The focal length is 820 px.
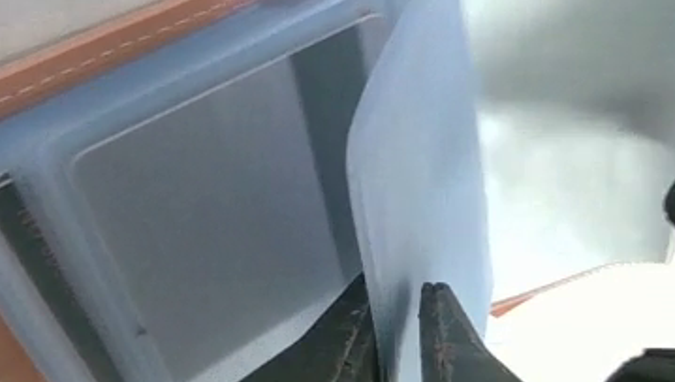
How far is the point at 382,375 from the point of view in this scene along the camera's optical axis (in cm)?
13.0

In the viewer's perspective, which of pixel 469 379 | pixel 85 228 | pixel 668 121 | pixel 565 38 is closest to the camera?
pixel 469 379

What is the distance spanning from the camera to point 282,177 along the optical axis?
14.3cm

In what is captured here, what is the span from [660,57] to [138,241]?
0.109 meters

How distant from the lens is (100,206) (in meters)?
0.131

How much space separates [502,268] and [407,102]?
5.9 cm

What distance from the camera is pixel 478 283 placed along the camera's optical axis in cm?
17.7

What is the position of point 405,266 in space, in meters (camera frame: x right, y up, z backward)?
(0.013, -0.014, -0.146)

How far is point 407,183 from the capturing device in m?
0.145

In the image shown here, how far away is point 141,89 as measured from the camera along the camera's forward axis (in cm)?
12.5

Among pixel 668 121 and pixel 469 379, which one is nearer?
pixel 469 379

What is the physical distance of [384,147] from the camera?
136 millimetres

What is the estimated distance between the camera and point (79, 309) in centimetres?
13.9

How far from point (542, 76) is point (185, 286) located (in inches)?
3.07

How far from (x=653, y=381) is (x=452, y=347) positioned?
3.1 cm

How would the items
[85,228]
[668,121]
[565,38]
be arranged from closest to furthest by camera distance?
[85,228], [565,38], [668,121]

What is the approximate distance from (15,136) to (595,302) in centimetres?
17.4

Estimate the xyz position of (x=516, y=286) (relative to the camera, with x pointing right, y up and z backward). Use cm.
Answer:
(4.3, -2.3, -19.0)

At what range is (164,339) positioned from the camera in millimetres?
150

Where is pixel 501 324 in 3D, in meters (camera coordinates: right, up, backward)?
(0.045, -0.036, -0.217)

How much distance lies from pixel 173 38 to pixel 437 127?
0.049 meters

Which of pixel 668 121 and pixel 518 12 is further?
pixel 668 121
